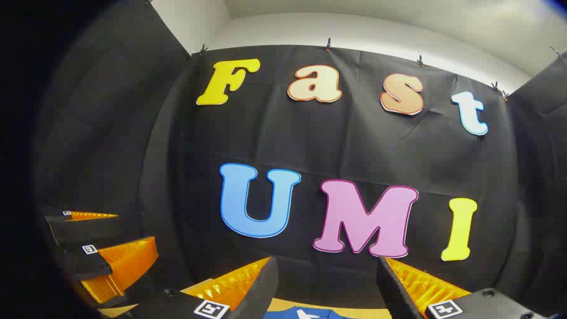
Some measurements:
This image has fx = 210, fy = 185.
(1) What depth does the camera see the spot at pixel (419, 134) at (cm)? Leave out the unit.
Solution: 68.1
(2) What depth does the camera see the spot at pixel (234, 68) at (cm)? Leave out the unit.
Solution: 95.3
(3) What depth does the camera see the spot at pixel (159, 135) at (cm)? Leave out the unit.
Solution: 84.8
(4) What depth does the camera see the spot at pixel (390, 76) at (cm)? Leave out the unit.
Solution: 79.4
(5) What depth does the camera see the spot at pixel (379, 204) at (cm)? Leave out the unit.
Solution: 63.8
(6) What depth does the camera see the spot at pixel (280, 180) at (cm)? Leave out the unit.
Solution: 75.0
